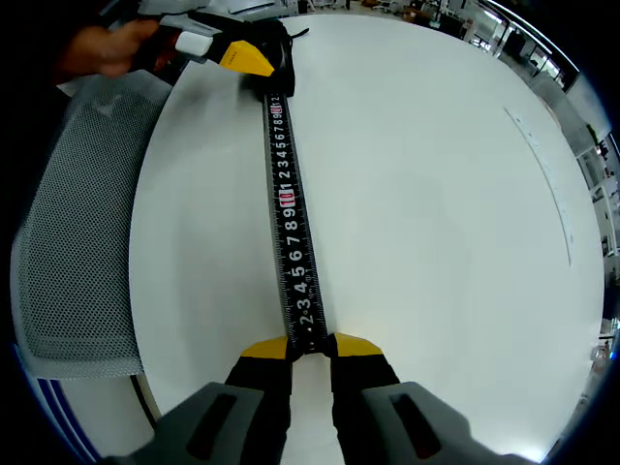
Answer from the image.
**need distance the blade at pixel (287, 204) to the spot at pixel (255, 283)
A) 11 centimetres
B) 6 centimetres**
B)

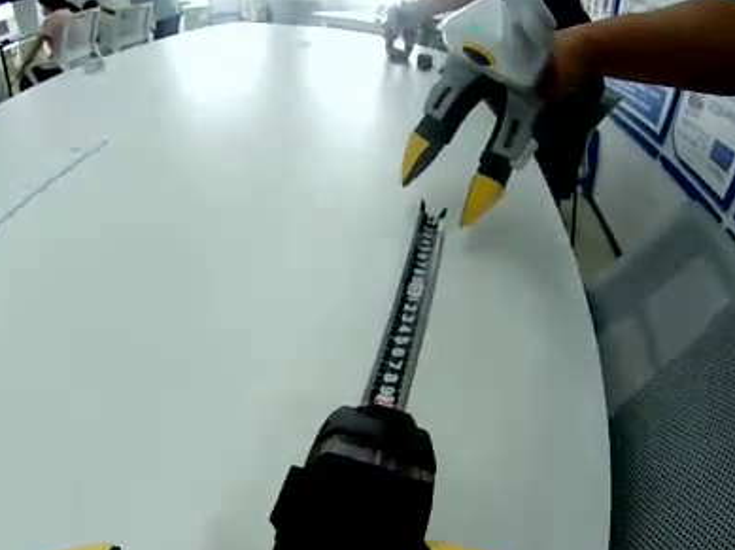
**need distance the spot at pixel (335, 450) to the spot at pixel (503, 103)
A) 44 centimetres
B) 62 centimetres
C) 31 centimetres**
C)

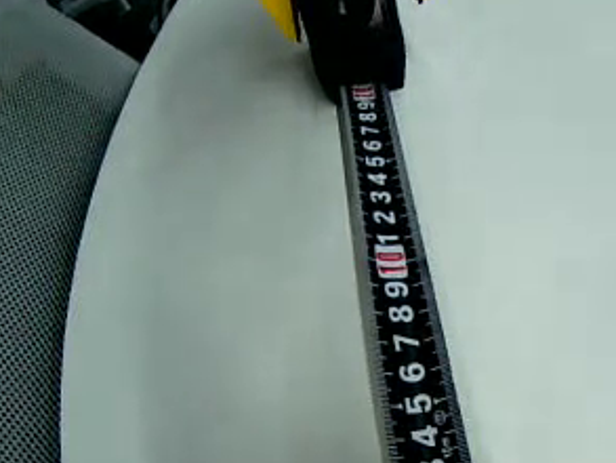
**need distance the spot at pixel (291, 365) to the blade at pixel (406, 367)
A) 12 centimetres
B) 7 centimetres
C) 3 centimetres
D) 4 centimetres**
D)

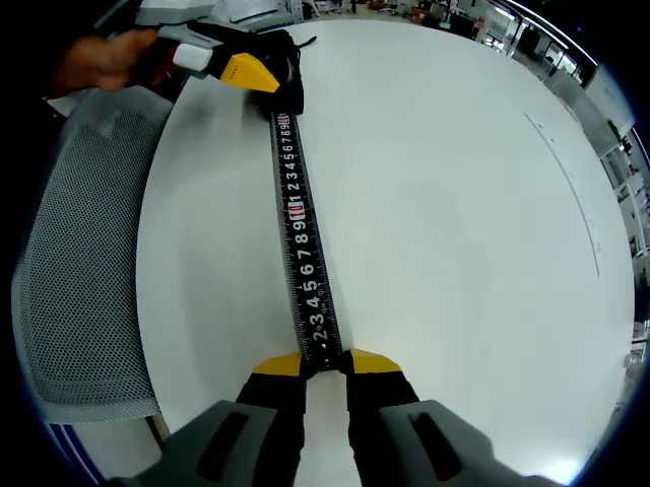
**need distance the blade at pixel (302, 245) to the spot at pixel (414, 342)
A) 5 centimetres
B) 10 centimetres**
B)

